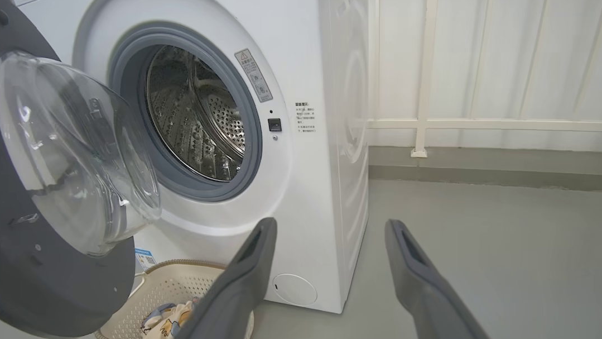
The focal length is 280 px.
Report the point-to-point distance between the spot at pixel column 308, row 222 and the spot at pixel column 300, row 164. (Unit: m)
Approx. 0.115 meters
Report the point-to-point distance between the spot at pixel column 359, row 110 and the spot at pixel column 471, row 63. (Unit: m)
Approx. 0.692 meters
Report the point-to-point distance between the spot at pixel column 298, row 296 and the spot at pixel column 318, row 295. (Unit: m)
Approx. 0.053 meters
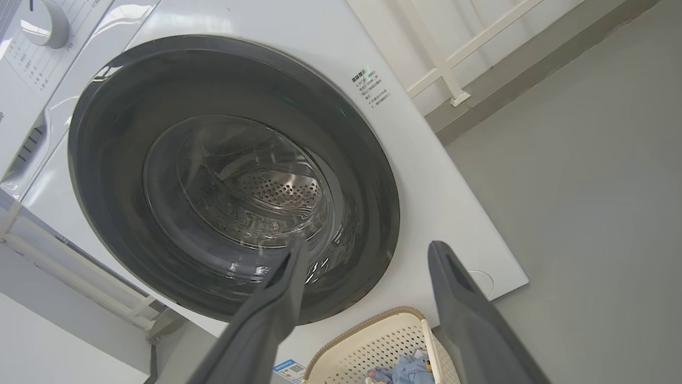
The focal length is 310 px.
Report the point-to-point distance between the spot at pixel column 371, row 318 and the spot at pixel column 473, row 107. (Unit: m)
Approx. 0.877 meters
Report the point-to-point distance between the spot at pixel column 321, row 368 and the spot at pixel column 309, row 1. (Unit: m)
Approx. 0.625 meters
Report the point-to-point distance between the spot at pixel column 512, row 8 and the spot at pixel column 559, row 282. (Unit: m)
Approx. 0.989 meters
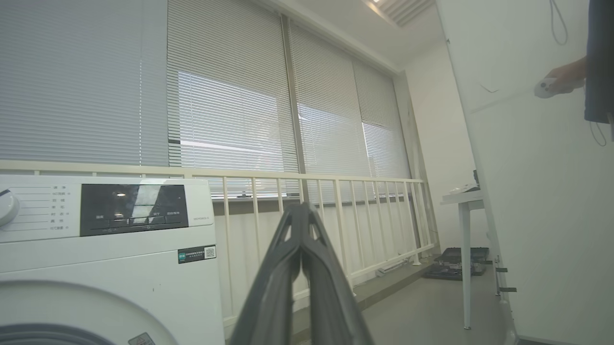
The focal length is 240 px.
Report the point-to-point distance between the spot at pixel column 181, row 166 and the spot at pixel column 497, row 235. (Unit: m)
Approx. 1.550 meters
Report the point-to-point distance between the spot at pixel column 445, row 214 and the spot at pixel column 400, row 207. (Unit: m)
Approx. 0.694 meters
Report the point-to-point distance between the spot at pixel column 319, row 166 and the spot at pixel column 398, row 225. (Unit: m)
Approx. 0.974 meters
